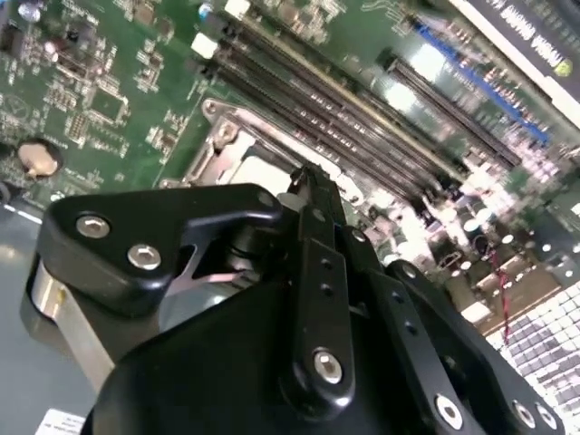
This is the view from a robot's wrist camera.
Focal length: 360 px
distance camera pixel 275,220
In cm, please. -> 11 centimetres
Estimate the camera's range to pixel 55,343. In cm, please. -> 8 centimetres
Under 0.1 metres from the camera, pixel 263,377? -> yes
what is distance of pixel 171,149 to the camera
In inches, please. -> 8 inches
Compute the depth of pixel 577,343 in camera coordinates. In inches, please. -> 11 inches
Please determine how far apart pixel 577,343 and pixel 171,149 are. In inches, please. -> 13 inches
